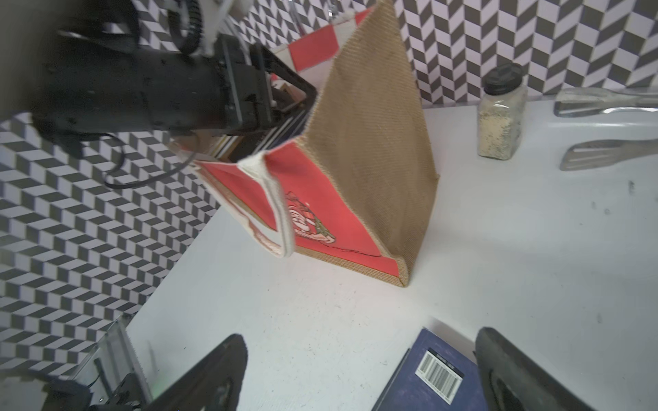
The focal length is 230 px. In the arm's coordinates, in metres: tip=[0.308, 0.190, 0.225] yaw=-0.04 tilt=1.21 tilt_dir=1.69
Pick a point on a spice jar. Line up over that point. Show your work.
Spice jar: at (502, 117)
Spot straight below the gripper: (415, 392)
Offset right in the picture: about 0.175 m
Offset up in the picture: about 0.269 m
Picture right, in the arm's axes = (cos(yaw), sin(yaw)) = (cos(-0.04), sin(-0.04)) = (0.999, -0.040)
Picture up, in the arm's axes = (-sin(yaw), cos(yaw)) = (0.040, 0.999)
Move = offset right * picture right + offset up * picture up = 0.175 * (0.999, -0.040) + 0.269 * (0.040, 0.999) = (0.186, 0.262) m
Target = tip + move = (0.308, 0.190) + (0.186, 0.262) = (0.494, 0.452) m
Distance to move = sqrt(0.186^2 + 0.262^2) = 0.321 m
Lined up before the move (within 0.02 m)? 0.321 >= 0.02, so no
